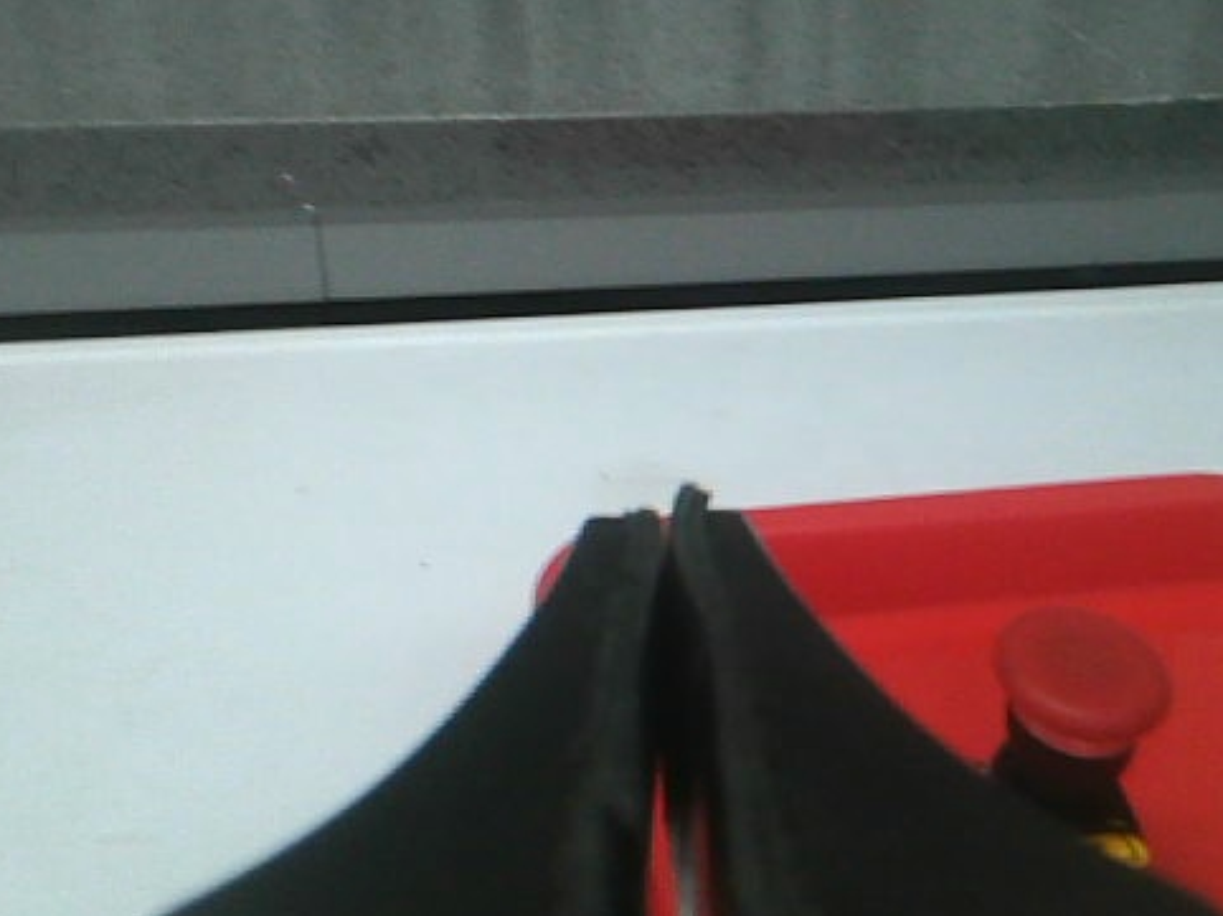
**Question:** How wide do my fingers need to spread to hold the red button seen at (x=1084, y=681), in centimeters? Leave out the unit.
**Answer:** 4

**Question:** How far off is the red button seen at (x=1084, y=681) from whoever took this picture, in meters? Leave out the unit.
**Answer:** 0.28

